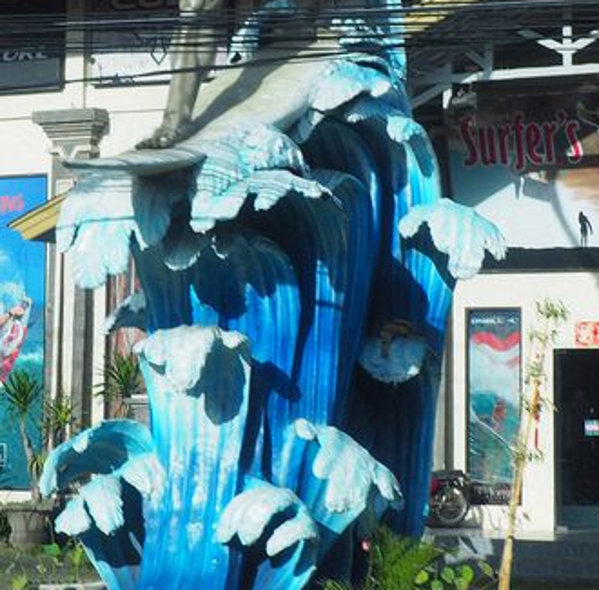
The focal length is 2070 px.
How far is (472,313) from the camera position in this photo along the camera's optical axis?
1173 inches

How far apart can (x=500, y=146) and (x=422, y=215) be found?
1246 cm

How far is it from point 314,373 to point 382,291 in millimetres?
1551

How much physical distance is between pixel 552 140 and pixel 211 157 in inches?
555

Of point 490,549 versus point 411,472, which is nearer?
point 411,472

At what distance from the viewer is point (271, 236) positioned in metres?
16.7

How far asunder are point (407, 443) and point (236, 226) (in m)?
2.90

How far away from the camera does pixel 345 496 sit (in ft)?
52.7

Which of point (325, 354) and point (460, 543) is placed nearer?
point (325, 354)

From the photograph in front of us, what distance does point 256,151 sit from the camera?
52.7ft

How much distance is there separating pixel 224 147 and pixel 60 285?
1561 centimetres

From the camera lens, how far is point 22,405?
30017 millimetres

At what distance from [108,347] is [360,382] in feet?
44.5

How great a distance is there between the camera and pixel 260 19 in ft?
59.5

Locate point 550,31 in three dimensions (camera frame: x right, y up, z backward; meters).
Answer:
(3.35, 3.50, -27.50)

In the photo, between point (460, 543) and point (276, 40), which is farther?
point (460, 543)

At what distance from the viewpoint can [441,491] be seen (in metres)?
28.8

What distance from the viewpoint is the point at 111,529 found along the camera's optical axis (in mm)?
16359

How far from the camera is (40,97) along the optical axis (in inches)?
1258

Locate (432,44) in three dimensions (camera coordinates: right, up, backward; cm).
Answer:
(169, 317, -2617)

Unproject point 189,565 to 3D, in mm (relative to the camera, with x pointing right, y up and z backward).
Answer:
(-840, -2062, -15936)
